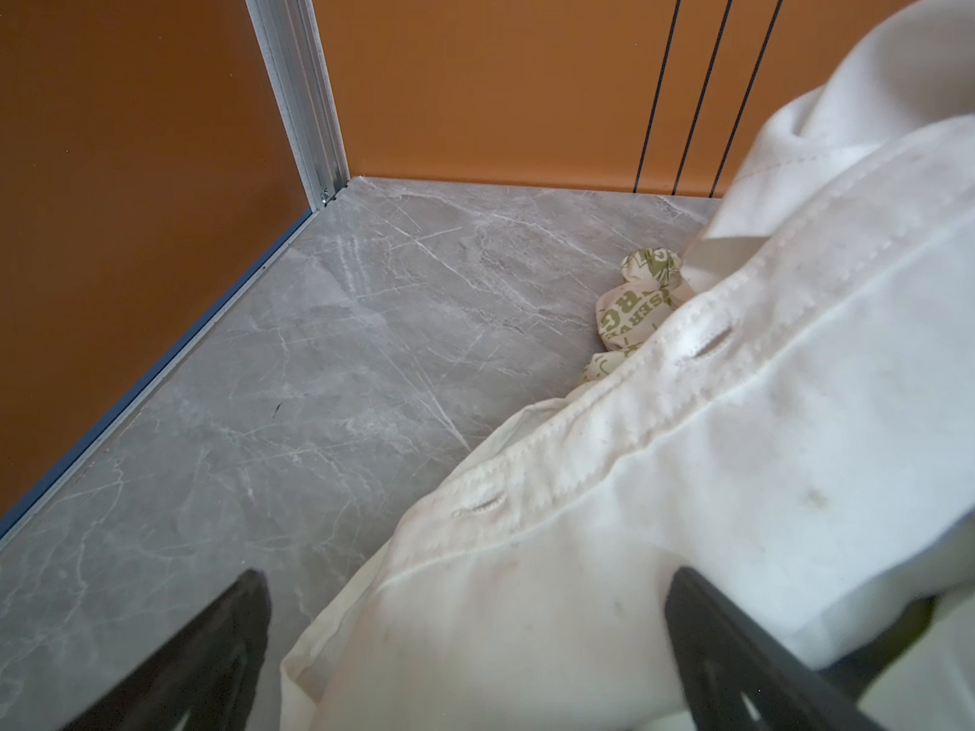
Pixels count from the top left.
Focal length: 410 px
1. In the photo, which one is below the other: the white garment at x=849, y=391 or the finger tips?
In the photo, the finger tips are below the white garment at x=849, y=391.
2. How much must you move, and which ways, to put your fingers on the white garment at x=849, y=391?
The white garment at x=849, y=391 is 3.1 inches right, 1.7 inches up and 0.4 inches forward.
